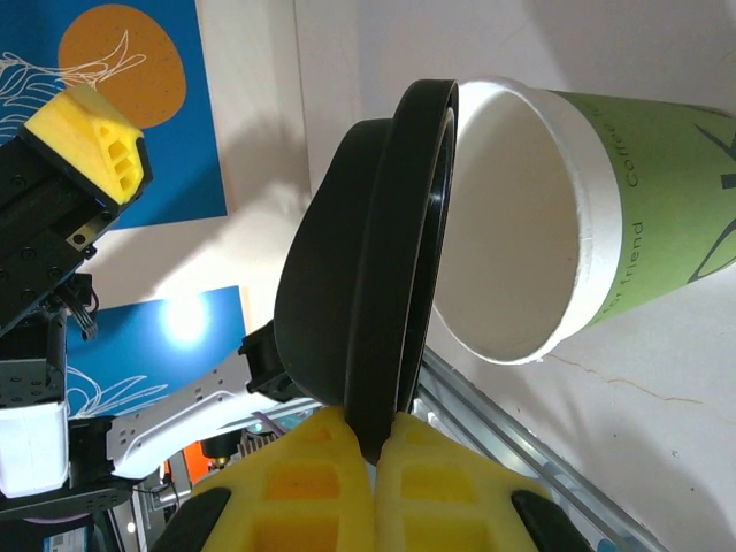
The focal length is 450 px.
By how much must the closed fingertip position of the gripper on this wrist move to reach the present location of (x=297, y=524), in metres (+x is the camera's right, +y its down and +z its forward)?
(-0.010, -0.001, -0.035)

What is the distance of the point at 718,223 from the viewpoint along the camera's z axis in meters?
0.134

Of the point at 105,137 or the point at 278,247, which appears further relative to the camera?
the point at 278,247

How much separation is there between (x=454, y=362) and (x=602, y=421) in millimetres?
153

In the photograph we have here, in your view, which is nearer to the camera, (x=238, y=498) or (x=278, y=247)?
(x=238, y=498)

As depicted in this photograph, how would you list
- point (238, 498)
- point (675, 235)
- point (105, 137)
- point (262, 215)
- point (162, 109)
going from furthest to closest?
point (262, 215) → point (162, 109) → point (105, 137) → point (675, 235) → point (238, 498)

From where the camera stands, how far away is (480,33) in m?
0.286

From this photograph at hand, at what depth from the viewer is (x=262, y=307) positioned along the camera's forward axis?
2.687 feet

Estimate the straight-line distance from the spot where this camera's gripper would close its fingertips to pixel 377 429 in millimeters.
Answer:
14

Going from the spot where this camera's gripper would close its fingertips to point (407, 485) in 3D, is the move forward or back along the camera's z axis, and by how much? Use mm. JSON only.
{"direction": "back", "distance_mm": 27}

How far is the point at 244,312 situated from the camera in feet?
2.654

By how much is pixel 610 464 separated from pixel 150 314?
0.701 m

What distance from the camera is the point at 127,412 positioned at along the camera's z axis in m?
0.774

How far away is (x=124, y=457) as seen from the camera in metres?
0.491

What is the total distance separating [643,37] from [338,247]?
18.7 centimetres

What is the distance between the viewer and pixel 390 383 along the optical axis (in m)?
0.074

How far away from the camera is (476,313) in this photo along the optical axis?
165 millimetres

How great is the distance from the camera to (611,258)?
0.112 metres

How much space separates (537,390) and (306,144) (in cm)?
59.2

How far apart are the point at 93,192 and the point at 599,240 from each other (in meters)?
0.245

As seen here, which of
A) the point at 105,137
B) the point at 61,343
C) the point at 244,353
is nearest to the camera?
the point at 105,137

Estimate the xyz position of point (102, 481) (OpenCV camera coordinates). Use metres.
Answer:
(-0.290, 0.227, 0.494)

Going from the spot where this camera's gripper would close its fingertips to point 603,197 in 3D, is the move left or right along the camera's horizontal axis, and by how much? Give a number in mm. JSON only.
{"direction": "right", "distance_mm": 56}

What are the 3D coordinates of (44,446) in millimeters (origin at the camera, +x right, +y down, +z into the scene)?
(-295, 157, 411)

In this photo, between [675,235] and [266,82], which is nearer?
[675,235]

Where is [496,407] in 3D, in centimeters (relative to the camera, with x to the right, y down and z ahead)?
(10.0, 10.1, 34.6)

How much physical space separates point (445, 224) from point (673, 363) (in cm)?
13.0
